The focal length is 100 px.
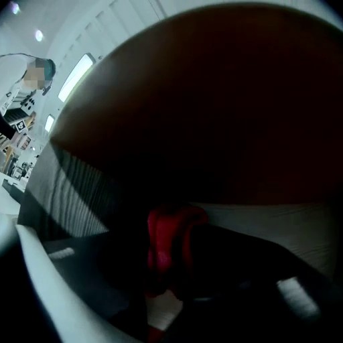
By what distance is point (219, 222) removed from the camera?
10.1 centimetres

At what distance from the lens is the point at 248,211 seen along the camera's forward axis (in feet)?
0.314

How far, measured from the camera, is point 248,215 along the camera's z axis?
9.3 centimetres

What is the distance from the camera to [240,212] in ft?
0.323

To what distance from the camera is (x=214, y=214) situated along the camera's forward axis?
109mm

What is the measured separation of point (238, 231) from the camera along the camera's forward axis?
0.295 ft

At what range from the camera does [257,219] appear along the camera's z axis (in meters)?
0.086
